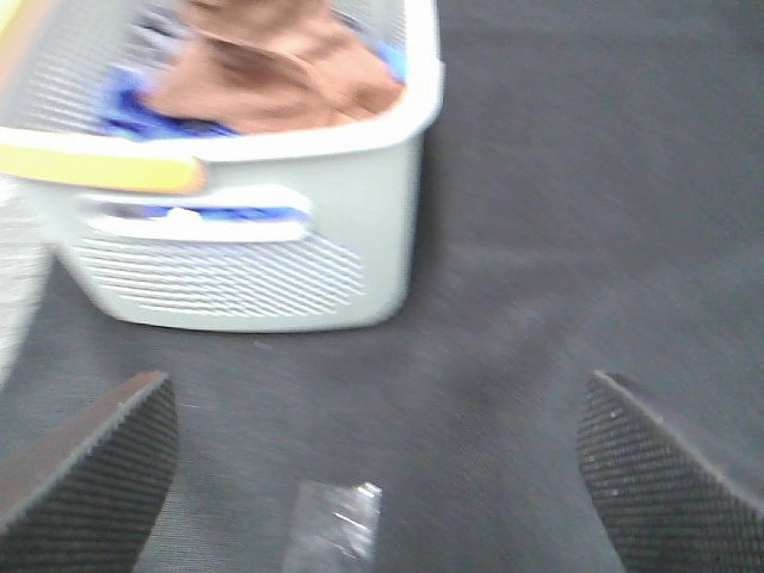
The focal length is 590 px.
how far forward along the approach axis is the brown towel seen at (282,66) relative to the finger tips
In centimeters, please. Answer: 39 cm
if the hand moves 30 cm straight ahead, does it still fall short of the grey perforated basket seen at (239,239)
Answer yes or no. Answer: no
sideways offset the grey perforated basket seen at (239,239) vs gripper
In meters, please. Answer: 0.08 m to the left
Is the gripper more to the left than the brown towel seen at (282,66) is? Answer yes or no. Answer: no
